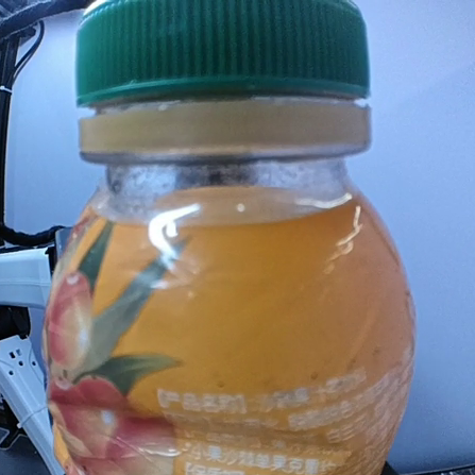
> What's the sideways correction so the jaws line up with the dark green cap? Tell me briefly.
1.4 centimetres to the left, approximately.
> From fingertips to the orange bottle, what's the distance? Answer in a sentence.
It's 6.2 centimetres.
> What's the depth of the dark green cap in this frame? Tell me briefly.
Approximately 4.8 centimetres.
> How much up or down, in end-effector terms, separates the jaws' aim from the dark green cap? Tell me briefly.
About 9.5 centimetres up.
